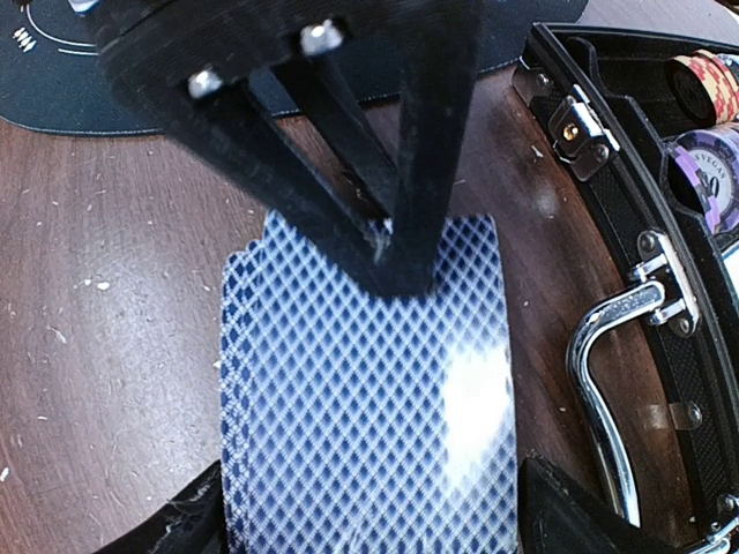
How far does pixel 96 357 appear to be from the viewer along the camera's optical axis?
10.0 centimetres

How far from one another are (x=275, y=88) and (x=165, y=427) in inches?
4.82

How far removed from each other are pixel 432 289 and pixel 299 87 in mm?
61

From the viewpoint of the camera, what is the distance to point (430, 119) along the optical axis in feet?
0.21

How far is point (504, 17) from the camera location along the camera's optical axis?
158 millimetres

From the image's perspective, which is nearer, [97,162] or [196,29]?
[196,29]

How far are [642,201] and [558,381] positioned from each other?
6.2cm

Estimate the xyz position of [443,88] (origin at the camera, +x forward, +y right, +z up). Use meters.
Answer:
(0.059, 0.011, 0.030)

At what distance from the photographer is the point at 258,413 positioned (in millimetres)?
78

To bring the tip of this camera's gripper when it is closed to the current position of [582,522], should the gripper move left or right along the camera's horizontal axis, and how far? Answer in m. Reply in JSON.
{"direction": "right", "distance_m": 0.040}

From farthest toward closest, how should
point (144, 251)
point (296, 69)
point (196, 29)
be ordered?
point (144, 251)
point (296, 69)
point (196, 29)

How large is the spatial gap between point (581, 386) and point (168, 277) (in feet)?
0.42

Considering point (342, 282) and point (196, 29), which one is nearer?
point (196, 29)

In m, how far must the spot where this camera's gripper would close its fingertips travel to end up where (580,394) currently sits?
0.06

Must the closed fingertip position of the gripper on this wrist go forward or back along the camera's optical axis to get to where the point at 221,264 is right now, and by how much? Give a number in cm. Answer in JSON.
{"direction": "forward", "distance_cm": 2.1}

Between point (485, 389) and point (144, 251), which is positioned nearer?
point (485, 389)

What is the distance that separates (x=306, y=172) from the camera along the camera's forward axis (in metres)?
0.08

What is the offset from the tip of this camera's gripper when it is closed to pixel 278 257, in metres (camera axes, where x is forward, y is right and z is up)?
(0.000, -0.025, 0.059)

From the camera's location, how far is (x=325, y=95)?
0.10 metres

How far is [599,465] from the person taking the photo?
0.10 meters

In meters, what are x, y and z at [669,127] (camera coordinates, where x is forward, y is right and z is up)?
(0.144, 0.143, 0.071)

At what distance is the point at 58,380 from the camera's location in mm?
96

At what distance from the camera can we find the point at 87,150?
121 mm

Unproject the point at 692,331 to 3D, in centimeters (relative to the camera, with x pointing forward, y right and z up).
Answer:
(9.0, 9.5, -1.7)

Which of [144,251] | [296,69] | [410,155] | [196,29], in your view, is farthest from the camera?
[144,251]

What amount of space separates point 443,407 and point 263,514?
46 mm

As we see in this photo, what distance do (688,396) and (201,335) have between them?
0.519 feet
